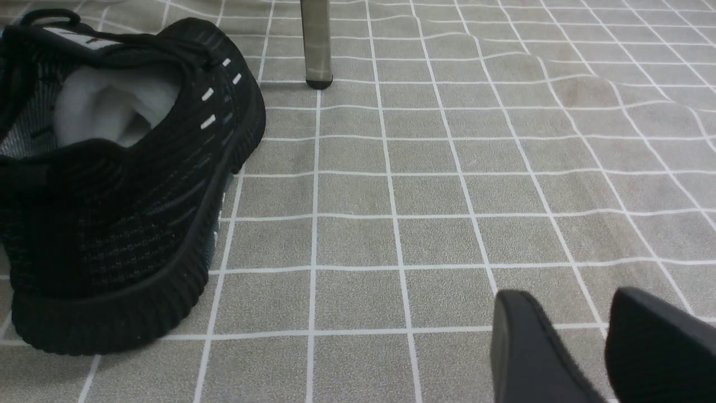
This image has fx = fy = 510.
Guess how far the point at (385, 53) is from the lens. I need it in cm. Round it. 45
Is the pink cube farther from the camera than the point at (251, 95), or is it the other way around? not in this picture
How far is the shelf leg at pixel (316, 50) away from the point at (64, 155) (cm)? Round it. 22
